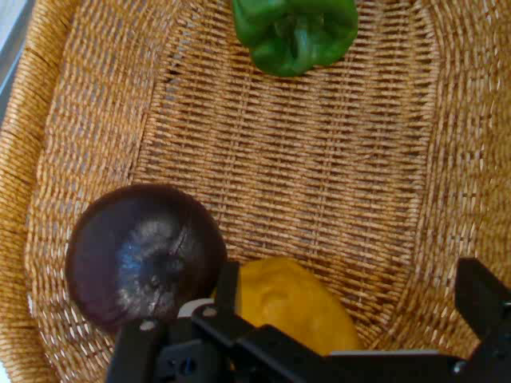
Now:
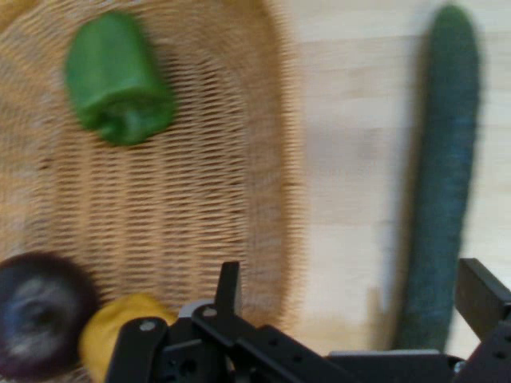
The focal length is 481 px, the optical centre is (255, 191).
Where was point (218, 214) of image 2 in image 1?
[381, 187]
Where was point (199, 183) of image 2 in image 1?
[362, 142]
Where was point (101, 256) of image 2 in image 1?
[223, 204]
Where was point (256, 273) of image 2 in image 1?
[423, 272]
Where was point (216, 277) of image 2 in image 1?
[366, 265]
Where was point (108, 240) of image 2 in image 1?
[235, 187]
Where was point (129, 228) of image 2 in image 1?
[263, 179]
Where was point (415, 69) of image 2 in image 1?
out of view
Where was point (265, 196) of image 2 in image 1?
[453, 178]
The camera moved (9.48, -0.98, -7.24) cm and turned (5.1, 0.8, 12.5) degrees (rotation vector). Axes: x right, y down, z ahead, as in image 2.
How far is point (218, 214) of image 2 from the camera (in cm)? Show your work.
Same point in image 1: (381, 187)
Lens distortion: small
Corrected for the turn = (381, 187) rotated by (-5.1, -0.8, -12.5) degrees = (375, 203)
Shift in x = 375 − 218 = 157 px
Pixels from centre = 375 − 255 = 120 px
Depth = (focal length × move right − pixels from centre × move ahead) / shift = (481 × 9.48 − 120 × (-7.24)) / 157 = (4559.88 − (-868.8)) / 157 = 5428.68 / 157 = 34.6 cm
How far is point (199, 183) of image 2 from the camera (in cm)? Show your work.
Same point in image 1: (362, 142)
Lens distortion: small
Corrected for the turn = (362, 142) rotated by (-5.1, -0.8, -12.5) degrees = (346, 164)
Shift in x = 346 − 199 = 147 px
Pixels from centre = 346 − 255 = 91 px
Depth = (focal length × move right − pixels from centre × move ahead) / shift = (481 × 9.48 − 91 × (-7.24)) / 147 = (4559.88 − (-658.84)) / 147 = 5218.72 / 147 = 35.5 cm
